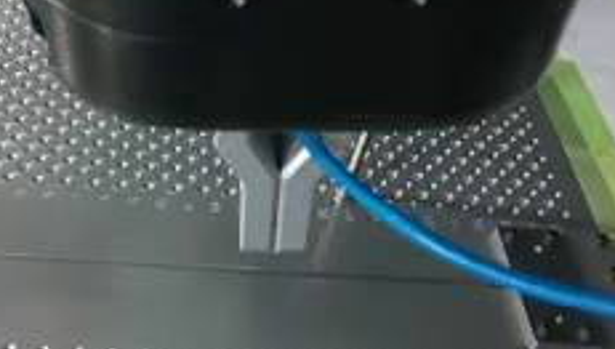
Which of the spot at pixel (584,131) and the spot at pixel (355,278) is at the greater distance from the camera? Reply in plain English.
The spot at pixel (584,131) is the farther one.

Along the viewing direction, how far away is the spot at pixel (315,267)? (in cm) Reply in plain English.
Somewhere near 56.3 centimetres.

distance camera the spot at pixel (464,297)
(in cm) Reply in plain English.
57.4 centimetres from the camera.

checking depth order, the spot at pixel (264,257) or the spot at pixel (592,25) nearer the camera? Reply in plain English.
It looks like the spot at pixel (264,257) is nearer.

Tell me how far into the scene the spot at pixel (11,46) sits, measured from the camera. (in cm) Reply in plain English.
It's about 65.2 centimetres away.

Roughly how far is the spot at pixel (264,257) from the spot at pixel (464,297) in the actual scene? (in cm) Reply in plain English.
Just about 14.0 centimetres.

